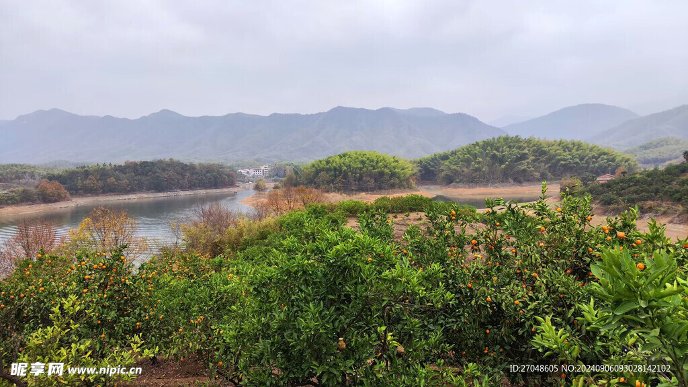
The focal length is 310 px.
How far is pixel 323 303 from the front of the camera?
77.4 inches

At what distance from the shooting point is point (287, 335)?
190cm

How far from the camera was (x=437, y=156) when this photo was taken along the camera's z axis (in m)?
76.2

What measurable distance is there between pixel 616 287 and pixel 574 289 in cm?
105

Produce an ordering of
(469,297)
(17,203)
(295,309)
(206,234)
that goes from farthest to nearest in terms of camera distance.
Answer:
(17,203), (206,234), (469,297), (295,309)

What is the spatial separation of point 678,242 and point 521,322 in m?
1.27

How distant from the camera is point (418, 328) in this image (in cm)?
207

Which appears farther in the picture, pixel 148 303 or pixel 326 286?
pixel 148 303

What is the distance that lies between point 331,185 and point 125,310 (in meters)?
53.9

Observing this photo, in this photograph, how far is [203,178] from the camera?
7956cm

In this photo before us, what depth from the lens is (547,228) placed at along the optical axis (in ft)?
8.68

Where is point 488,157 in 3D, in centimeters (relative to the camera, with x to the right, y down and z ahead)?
(3103, -774, 6606)

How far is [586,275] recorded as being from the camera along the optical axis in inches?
95.2

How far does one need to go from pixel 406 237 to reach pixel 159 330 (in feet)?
9.77

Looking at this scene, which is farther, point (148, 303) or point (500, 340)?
point (148, 303)

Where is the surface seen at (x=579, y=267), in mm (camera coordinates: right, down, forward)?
(1850, 578, 2410)

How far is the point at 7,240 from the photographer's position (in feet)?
80.1

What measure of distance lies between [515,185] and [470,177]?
9.02 m

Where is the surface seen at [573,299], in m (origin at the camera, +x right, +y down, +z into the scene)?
(1.52, 0.70, 2.03)

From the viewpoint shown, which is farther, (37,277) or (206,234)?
(206,234)

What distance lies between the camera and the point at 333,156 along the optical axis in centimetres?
6406

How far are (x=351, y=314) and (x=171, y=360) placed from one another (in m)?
3.49

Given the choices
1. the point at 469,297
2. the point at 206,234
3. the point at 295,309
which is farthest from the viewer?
the point at 206,234
